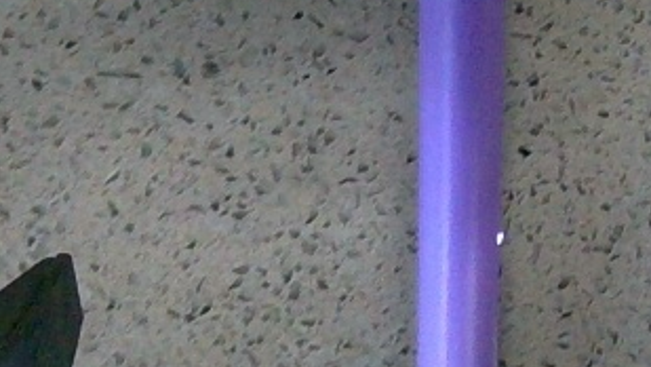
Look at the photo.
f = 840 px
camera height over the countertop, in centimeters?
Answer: The lens's height over the countertop is 16.7 centimetres.
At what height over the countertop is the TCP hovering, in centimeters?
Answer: The tool tip's height over the countertop is 6.5 centimetres.
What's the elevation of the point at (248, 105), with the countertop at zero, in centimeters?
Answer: Relative to the countertop, the height of the point at (248, 105) is 0.0 centimetres.
